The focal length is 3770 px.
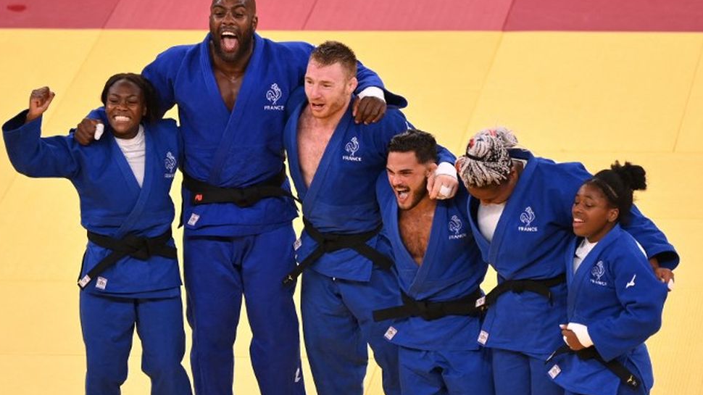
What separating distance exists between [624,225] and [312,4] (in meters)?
12.3

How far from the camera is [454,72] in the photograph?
81.9ft

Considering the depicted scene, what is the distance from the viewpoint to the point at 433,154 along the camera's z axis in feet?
49.7

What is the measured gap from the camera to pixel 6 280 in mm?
21119

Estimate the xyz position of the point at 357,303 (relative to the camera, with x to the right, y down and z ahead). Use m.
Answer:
(0.03, 0.45, 16.01)

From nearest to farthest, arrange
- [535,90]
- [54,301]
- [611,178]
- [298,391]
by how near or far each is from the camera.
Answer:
1. [611,178]
2. [298,391]
3. [54,301]
4. [535,90]

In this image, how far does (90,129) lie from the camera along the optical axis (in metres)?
15.6

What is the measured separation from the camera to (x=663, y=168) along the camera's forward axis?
73.6ft

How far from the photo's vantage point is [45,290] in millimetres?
20884

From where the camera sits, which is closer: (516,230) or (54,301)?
(516,230)

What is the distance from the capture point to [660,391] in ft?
60.3

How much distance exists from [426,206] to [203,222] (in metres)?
1.30

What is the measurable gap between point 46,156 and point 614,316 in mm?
2548

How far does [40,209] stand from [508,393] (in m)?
7.92

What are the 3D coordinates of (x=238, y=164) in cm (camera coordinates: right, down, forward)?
(-48, -14, 1613)

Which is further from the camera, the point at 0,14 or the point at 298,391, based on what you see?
the point at 0,14

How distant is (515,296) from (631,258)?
2.97 feet

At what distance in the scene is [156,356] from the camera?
52.8ft

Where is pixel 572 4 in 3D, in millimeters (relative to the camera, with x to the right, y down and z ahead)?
(1556, -1355, 26518)

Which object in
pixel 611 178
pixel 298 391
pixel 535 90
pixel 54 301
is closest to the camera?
pixel 611 178

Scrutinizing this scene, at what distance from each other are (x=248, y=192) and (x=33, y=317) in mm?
4406

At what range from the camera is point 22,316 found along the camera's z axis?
20.4 m
